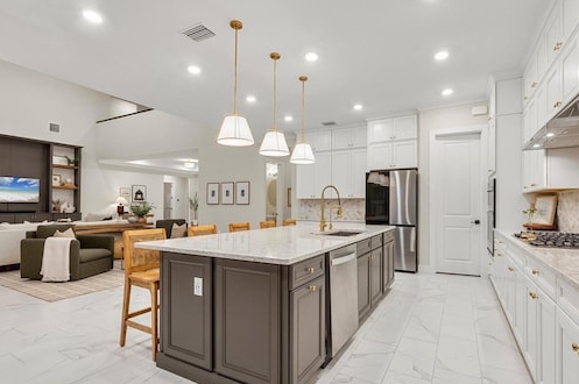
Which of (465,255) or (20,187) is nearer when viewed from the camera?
(465,255)

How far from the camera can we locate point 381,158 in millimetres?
5575

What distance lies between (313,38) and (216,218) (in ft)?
19.5

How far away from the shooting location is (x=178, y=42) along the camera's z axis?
3.30 metres

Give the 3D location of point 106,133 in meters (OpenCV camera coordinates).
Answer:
(-6.11, -1.97, 10.85)

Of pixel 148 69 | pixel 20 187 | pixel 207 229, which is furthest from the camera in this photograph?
pixel 20 187

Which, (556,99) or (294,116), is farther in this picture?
(294,116)

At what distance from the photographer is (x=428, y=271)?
512 centimetres

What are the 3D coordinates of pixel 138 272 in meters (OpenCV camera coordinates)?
(-1.28, 0.69, 2.69)

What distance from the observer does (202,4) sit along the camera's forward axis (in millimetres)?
2653

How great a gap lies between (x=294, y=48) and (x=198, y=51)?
1060mm

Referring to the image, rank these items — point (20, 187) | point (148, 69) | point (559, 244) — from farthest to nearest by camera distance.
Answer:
point (20, 187)
point (148, 69)
point (559, 244)

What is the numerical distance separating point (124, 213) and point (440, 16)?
420 inches

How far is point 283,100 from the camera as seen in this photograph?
5.07m

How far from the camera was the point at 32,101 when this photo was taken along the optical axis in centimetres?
968

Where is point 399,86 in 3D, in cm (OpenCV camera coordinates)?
(159, -151, 433)

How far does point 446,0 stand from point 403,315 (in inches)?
120

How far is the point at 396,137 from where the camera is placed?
546 centimetres

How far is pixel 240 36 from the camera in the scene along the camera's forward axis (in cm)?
314

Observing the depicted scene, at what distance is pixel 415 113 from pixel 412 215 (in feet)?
5.95

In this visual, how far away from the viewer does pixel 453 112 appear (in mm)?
5035

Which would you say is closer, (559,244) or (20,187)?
(559,244)

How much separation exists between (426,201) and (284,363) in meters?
4.28
